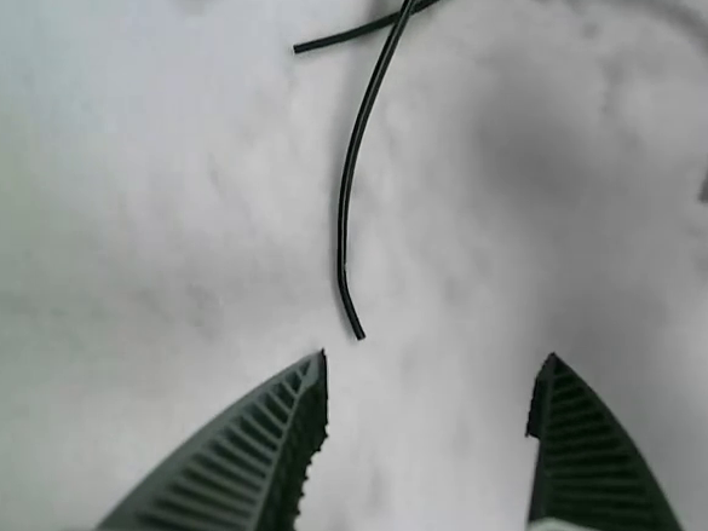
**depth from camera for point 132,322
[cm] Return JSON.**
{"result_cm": 18.6}

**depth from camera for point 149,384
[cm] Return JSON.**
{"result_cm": 18.9}

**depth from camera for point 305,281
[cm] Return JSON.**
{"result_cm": 18.3}

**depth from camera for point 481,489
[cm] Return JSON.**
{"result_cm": 19.2}

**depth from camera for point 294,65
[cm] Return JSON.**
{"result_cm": 17.3}

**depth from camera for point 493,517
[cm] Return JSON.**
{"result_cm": 19.4}

